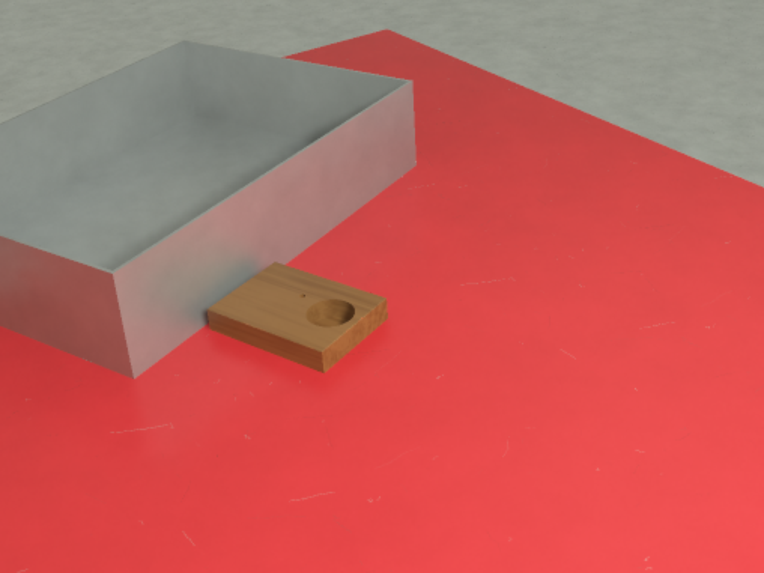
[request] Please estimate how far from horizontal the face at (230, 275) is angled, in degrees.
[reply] 90 degrees
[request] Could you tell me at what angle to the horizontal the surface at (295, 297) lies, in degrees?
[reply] 1 degree
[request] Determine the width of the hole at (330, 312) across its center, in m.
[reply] 0.036 m
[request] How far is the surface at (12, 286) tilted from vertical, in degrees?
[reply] 0 degrees
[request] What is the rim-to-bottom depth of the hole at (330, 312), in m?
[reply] 0.016 m
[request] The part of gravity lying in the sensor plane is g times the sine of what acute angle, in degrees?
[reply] 58 degrees
